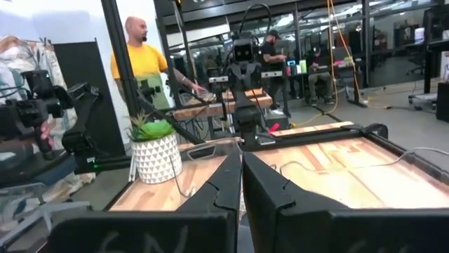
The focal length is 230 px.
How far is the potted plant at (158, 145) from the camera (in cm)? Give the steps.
Real size ≈ 12.0 cm
Edges: (133, 151), (176, 142)
Apparent size = √((176 - 133)² + (151 - 142)²) = 44 px
Distance = focal length × real size / apparent size = 230 × 12.0 / 44 = 62.7 cm
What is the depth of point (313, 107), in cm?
436.0
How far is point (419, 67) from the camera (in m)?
4.440
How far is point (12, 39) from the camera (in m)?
2.343
